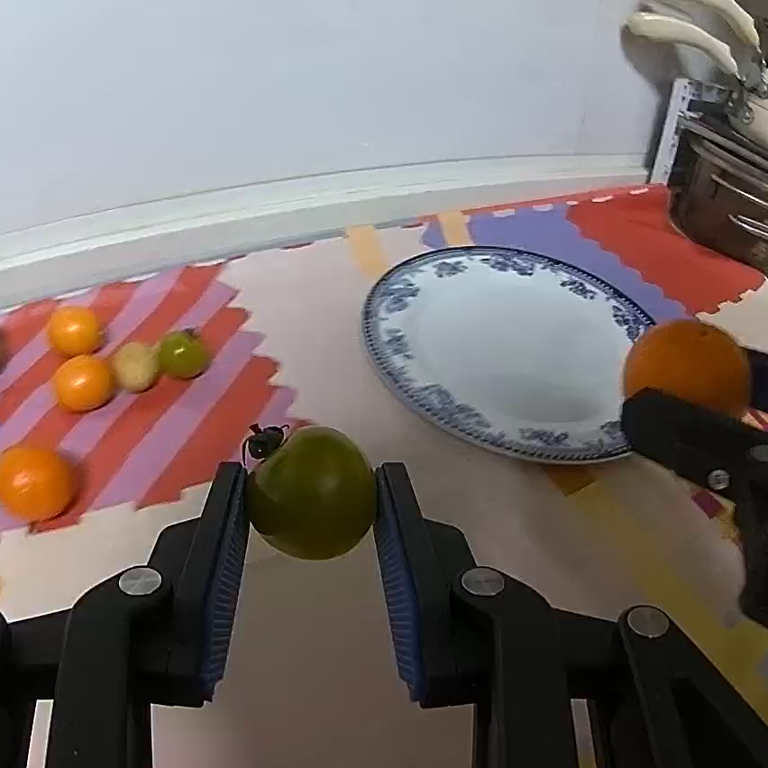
(1) Work out which of the green fruit at (x=314, y=496) and the blue-and-white plate is closer to the camera.
Solution: That's the green fruit.
(2) distance the green fruit at (x=314, y=496) and the blue-and-white plate at (x=504, y=345)
Answer in millimetres. No need to be exact.
Solution: Somewhere around 271 mm.
(3) For a 13 mm opening, is the green fruit at (x=314, y=496) narrow enough?
Solution: no
